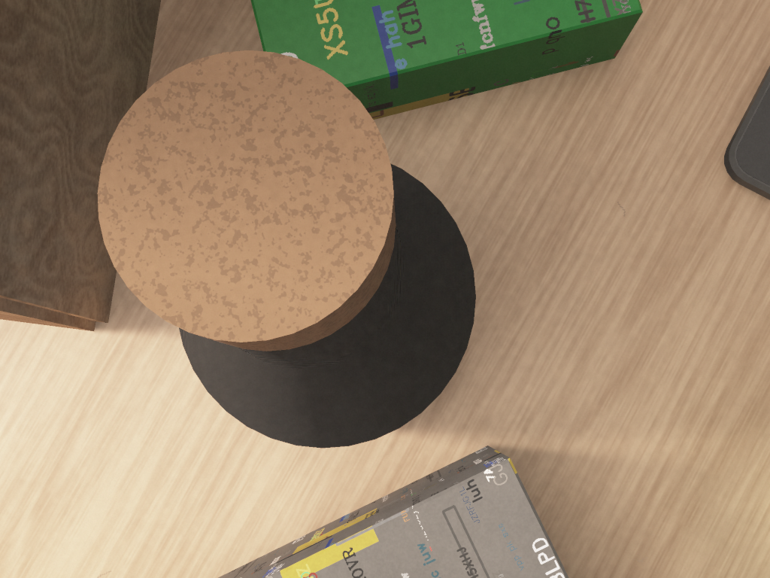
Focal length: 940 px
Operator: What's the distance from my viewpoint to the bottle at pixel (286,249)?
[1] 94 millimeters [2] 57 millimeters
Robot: [1]
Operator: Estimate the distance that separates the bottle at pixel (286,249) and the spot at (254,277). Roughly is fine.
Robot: 4 millimeters
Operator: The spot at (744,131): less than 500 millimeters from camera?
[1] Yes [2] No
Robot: [1]
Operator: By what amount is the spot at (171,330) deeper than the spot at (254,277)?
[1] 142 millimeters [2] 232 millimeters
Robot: [2]
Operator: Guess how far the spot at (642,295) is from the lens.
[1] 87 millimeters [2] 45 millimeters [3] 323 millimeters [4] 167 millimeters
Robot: [3]
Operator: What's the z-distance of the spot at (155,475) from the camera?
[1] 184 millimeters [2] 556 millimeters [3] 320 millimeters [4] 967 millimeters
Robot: [3]
